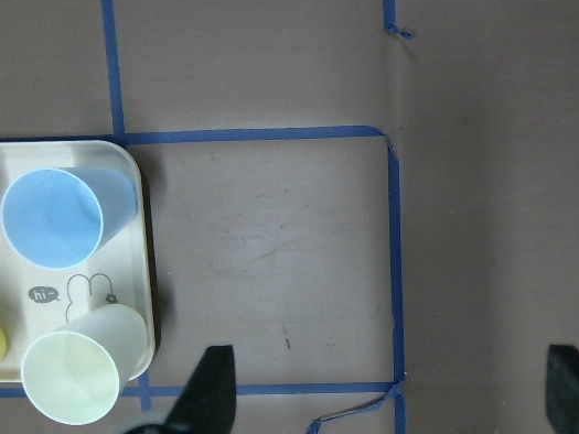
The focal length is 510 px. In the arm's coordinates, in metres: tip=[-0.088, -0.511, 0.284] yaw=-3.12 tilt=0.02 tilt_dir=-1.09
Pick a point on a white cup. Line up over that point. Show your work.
White cup: at (77, 368)
Spot straight below the gripper: (375, 204)
Offset right in the image ≈ -0.266 m
Offset up in the image ≈ -0.137 m
Image right, in the arm's axes = (cos(yaw), sin(yaw)) = (cos(-3.12), sin(-3.12)) = (-1.000, -0.022)
Image up, in the arm's axes = (-sin(yaw), cos(yaw)) = (0.022, -1.000)
Move = offset right × image right + offset up × image up = -0.266 × (-1.000, -0.022) + (-0.137) × (0.022, -1.000) = (0.263, 0.143) m
Target = tip + move = (-0.088, -0.511) + (0.263, 0.143) = (0.175, -0.368) m
Length of the move = √(0.263² + 0.143²) = 0.299 m
Lined up already (within 0.02 m)? 0.299 ≥ 0.02, so no
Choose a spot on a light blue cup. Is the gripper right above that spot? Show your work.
Light blue cup: at (62, 213)
Spot straight below the gripper: (375, 204)
Offset right in the image ≈ -0.267 m
Offset up in the image ≈ 0.003 m
Image right, in the arm's axes = (cos(yaw), sin(yaw)) = (cos(-3.12), sin(-3.12)) = (-1.000, -0.022)
Image up, in the arm's axes = (-sin(yaw), cos(yaw)) = (0.022, -1.000)
Move = offset right × image right + offset up × image up = -0.267 × (-1.000, -0.022) + 0.003 × (0.022, -1.000) = (0.267, 0.003) m
Target = tip + move = (-0.088, -0.511) + (0.267, 0.003) = (0.179, -0.508) m
Length of the move = √(0.267² + 0.003²) = 0.267 m
Lined up (within 0.02 m)? 0.267 ≥ 0.02, so no
